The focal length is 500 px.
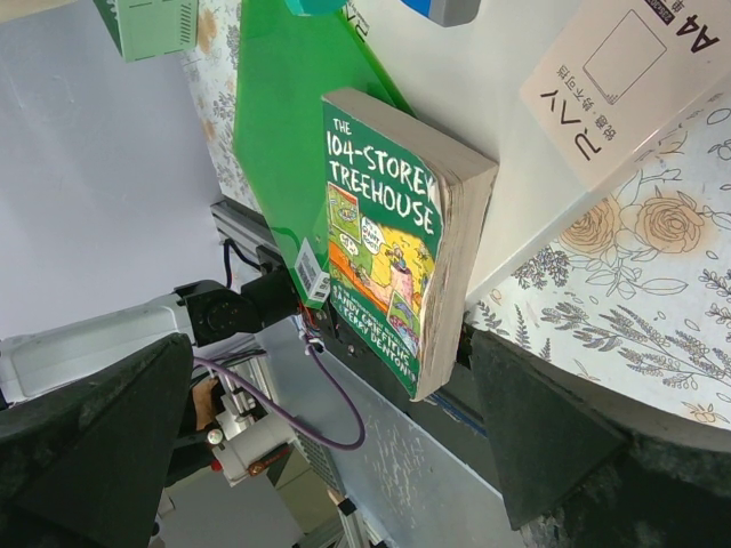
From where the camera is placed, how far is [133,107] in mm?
742

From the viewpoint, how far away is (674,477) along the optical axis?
63 millimetres

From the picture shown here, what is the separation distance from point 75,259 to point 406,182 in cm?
68.2

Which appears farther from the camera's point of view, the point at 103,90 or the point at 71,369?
the point at 103,90

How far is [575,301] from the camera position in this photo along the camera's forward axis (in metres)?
0.283

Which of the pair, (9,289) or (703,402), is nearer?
(703,402)

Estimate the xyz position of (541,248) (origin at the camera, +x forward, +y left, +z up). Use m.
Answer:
(0.282, -0.098, 0.014)

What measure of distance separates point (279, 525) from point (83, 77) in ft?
7.369

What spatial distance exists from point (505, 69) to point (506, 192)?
0.061 meters

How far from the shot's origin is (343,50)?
1.137 feet

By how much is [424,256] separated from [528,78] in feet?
0.366

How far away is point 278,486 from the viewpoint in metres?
2.538

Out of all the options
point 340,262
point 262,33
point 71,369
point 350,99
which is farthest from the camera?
point 71,369

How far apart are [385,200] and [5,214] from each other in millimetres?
656

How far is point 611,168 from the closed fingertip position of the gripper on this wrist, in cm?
14.4

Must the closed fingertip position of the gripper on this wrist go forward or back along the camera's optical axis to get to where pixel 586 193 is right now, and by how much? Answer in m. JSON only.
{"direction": "forward", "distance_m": 0.077}

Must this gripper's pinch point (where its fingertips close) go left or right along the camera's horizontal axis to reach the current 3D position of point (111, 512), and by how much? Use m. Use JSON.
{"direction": "left", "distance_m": 0.039}

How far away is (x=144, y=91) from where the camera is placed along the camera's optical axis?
745 mm

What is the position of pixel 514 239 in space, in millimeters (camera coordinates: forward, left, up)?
(273, -80, 19)

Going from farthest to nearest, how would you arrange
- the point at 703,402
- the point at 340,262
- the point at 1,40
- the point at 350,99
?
the point at 1,40 → the point at 340,262 → the point at 350,99 → the point at 703,402

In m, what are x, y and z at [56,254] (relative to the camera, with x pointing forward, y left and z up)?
(0.742, 0.485, 0.032)

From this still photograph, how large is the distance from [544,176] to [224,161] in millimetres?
553

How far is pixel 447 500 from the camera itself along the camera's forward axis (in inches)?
20.85

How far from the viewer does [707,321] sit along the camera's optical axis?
0.742 feet

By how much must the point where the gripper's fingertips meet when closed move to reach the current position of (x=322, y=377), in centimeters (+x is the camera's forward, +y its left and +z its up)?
(57.7, 5.3, -13.3)

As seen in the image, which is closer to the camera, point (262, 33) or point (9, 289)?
point (262, 33)

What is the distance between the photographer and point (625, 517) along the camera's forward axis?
2.86 inches
